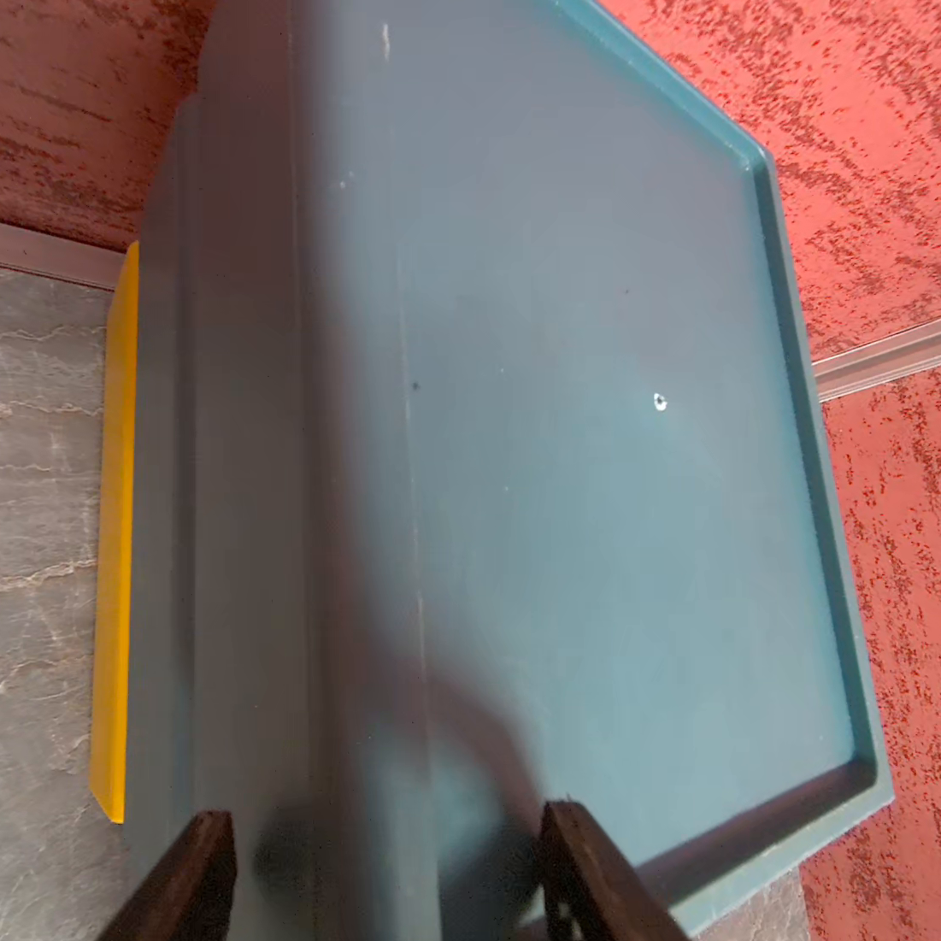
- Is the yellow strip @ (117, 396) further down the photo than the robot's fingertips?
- No.
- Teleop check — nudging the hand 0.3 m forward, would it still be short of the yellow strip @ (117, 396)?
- no
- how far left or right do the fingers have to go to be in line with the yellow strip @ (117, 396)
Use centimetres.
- Around 11.0 cm left.
